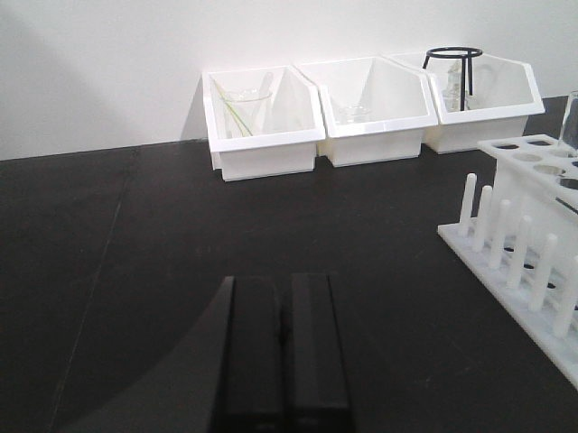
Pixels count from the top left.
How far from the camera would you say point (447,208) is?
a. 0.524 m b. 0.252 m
a. 0.524 m
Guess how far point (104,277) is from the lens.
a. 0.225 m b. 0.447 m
b. 0.447 m
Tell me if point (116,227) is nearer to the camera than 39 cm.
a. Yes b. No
b. No
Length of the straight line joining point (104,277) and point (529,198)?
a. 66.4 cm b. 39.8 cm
b. 39.8 cm
